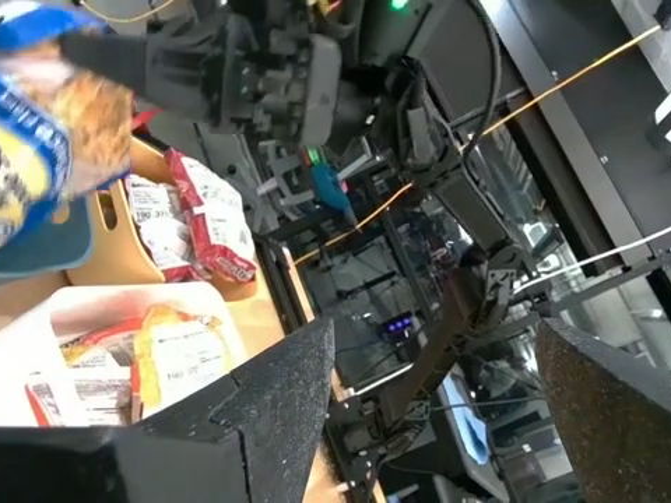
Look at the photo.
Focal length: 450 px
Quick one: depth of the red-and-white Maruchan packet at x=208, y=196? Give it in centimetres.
Roughly 43.2cm.
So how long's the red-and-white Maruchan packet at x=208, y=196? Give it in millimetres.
Approximately 124mm.
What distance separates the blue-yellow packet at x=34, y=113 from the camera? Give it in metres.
Depth: 0.215m.
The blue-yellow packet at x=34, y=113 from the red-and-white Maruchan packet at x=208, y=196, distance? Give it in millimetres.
Somewhere around 217mm.
